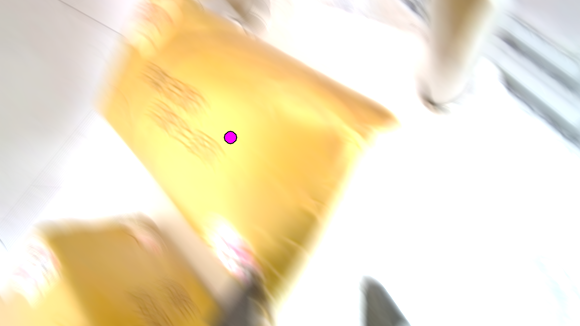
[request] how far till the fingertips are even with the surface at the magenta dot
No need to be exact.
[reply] 25 mm.
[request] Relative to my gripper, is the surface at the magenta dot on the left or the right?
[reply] Left.
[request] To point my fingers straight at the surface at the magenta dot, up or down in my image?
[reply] Up.
